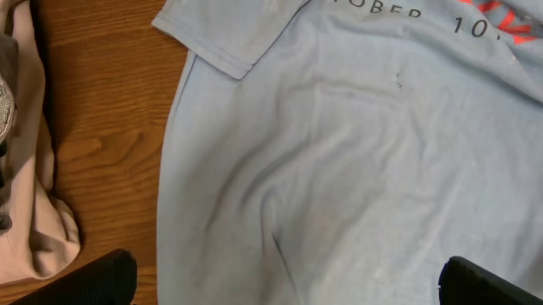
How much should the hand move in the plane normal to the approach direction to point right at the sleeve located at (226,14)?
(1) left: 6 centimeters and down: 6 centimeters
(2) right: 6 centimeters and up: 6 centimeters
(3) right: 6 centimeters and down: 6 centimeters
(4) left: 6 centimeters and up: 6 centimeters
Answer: 4
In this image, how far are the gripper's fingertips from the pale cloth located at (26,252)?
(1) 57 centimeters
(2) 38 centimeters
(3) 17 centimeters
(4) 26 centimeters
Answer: 4
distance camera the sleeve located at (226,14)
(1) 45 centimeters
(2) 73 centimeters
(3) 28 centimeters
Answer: 3
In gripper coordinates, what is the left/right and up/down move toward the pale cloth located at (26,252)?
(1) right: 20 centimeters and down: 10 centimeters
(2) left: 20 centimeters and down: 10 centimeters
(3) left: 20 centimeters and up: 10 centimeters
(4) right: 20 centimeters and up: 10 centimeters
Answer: 2
